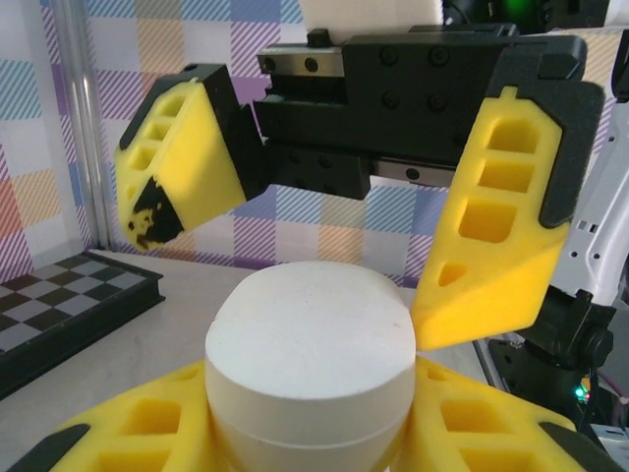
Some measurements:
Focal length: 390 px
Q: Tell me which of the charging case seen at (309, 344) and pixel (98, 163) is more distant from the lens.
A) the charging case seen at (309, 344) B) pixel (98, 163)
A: B)
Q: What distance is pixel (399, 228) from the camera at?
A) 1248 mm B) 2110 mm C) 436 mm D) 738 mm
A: D)
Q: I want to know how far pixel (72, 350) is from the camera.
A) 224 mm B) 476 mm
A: B)
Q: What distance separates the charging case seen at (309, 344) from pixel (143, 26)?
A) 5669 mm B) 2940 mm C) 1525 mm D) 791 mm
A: D)
